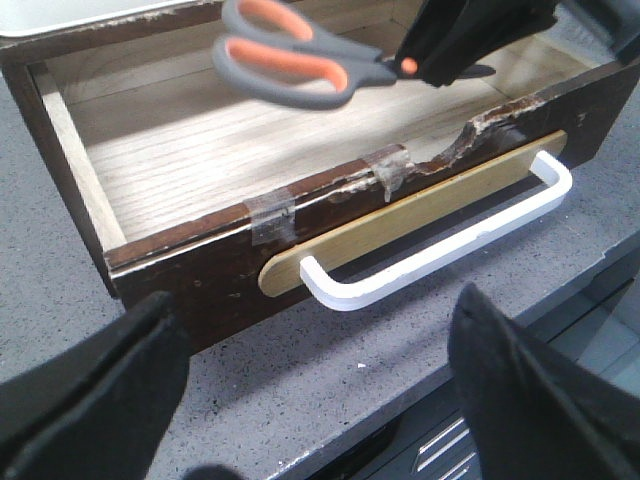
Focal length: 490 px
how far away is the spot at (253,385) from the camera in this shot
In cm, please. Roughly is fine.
Approximately 34 cm.
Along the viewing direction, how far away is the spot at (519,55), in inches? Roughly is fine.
Approximately 14 in.
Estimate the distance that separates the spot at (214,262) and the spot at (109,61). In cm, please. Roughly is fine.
Approximately 23 cm.
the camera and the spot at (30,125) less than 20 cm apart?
No.
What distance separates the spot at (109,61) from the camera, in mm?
Approximately 353 mm.
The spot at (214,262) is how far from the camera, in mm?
Approximately 198 mm.
